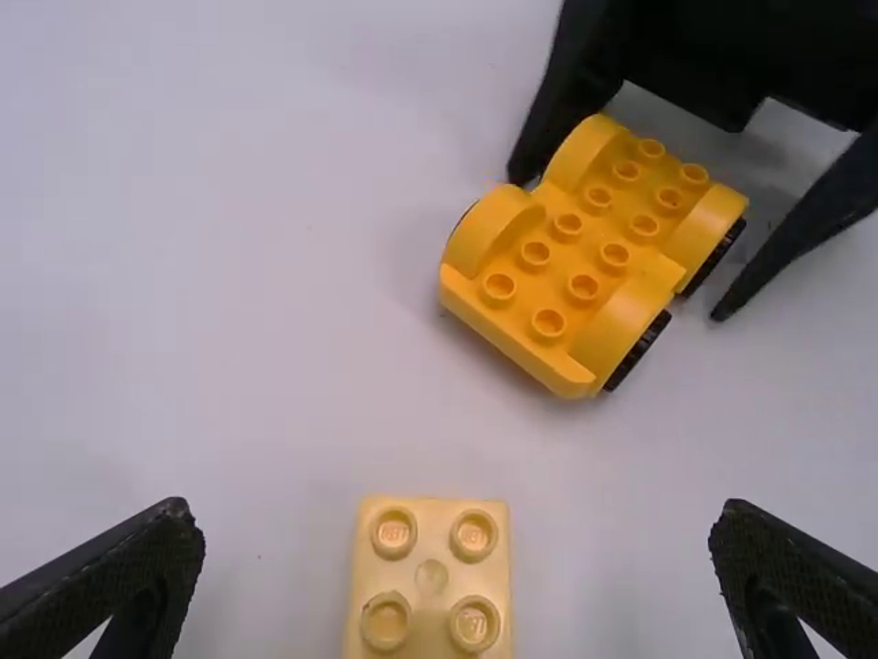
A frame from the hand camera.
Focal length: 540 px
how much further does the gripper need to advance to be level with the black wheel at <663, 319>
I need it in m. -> 0.055 m
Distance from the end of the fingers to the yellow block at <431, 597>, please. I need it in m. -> 0.019 m
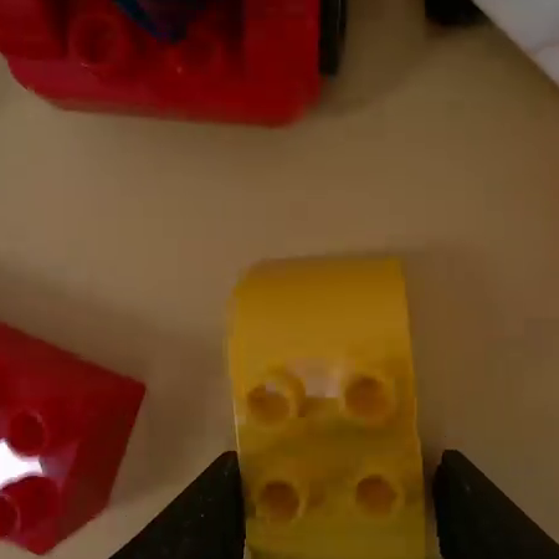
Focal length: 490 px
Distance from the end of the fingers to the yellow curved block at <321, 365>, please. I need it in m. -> 0.026 m
